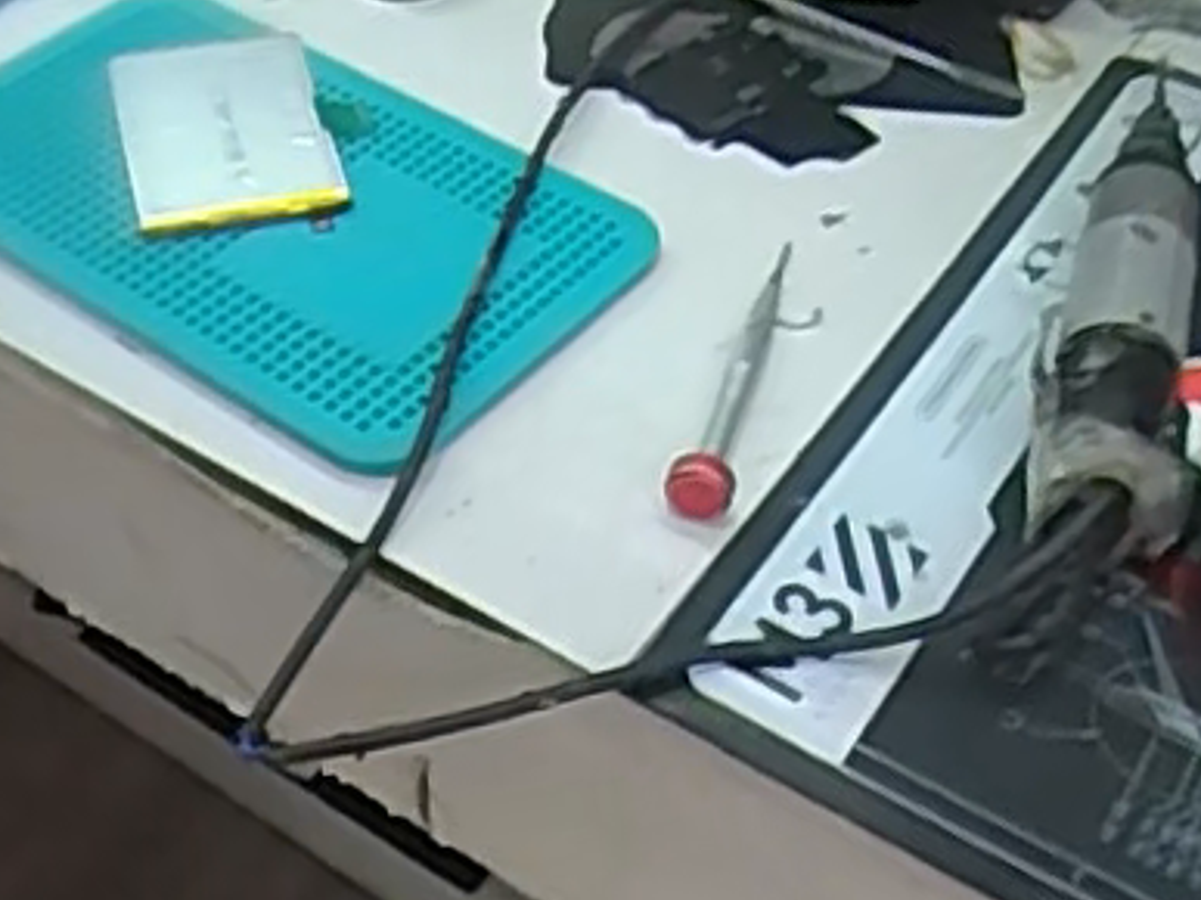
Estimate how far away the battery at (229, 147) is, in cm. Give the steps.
Edges: (123, 162), (332, 134)
Actual size across the view ≈ 6.7 cm
Size in the image = sqrt((332 - 123)^2 + (162 - 134)^2) = 211 px
Focal length ≈ 1780 px
Depth = focal length * actual size / size in the image = 1780 * 6.7 / 211 = 56.5 cm
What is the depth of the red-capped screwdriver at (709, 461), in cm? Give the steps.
Edges: (785, 244), (710, 526)
Actual size across the view ≈ 8.1 cm
Size in the image = sqrt((785 - 710)^2 + (526 - 244)^2) = 292 px
Depth = focal length * actual size / size in the image = 1780 * 8.1 / 292 = 49.4 cm
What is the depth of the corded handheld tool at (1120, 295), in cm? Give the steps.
Edges: (1157, 86), (1157, 558)
Actual size across the view ≈ 13.2 cm
Size in the image = 558 - 86 = 472 px
Depth = focal length * actual size / size in the image = 1780 * 13.2 / 472 = 49.8 cm
